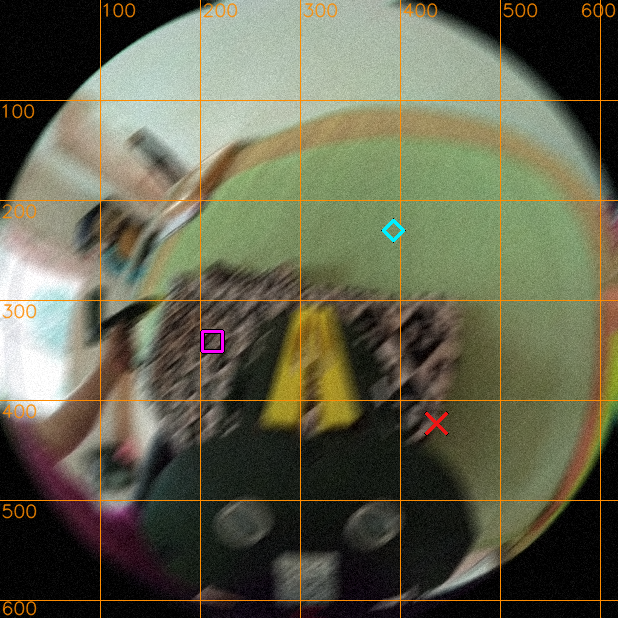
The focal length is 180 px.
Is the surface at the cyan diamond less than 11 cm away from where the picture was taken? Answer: no
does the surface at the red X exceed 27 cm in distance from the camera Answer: no
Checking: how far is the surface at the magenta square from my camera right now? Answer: 33.2 cm
